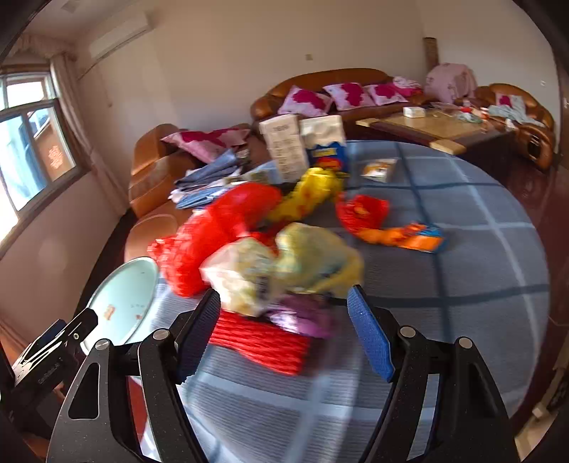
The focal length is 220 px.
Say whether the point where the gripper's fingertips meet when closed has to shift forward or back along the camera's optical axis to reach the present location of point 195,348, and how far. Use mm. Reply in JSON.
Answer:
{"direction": "back", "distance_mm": 55}

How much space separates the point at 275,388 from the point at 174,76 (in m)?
2.841

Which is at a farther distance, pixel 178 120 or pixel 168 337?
pixel 178 120

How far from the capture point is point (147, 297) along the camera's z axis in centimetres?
40.4

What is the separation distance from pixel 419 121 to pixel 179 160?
1572 millimetres

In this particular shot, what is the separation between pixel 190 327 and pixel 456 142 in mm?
1212

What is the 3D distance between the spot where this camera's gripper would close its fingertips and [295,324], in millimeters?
30

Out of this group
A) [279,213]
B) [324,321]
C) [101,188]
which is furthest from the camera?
[101,188]

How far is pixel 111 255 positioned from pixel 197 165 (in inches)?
53.79

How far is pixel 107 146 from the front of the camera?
191.5 centimetres

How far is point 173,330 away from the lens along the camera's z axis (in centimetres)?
7.4

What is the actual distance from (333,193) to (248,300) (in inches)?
7.83

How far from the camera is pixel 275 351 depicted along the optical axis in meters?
0.146

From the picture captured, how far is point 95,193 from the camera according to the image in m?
1.748

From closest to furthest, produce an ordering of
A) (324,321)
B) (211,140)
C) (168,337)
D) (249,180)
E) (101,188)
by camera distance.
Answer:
(168,337)
(324,321)
(249,180)
(211,140)
(101,188)

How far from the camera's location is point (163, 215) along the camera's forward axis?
996mm

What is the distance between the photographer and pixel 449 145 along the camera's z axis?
733mm

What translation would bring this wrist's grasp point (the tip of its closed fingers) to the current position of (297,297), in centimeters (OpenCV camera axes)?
(1.1, 1.2, 3.3)

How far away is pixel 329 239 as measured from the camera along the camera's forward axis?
0.625 feet

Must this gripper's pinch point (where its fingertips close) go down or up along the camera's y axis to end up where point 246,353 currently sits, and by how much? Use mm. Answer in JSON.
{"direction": "down", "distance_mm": 58}

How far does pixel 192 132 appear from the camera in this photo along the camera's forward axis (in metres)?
1.415

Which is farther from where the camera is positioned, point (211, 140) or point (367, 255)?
point (211, 140)

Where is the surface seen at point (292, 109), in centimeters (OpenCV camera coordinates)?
(11.2, -120.8, 189.9)

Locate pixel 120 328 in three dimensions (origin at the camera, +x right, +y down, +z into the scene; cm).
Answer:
(-34.1, 20.0, 33.9)

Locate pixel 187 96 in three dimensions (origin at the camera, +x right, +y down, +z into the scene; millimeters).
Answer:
(-1081, -1589, 2017)

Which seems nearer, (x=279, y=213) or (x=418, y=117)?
(x=279, y=213)

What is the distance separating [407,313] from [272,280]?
0.123 m
